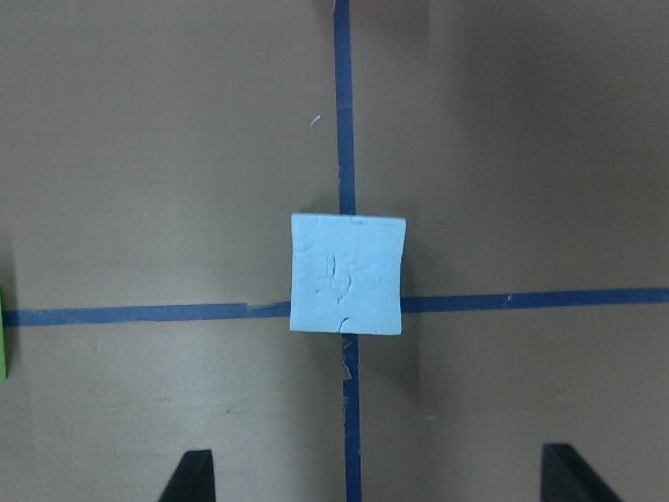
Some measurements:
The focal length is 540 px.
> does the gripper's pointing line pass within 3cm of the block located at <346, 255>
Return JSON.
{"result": false}
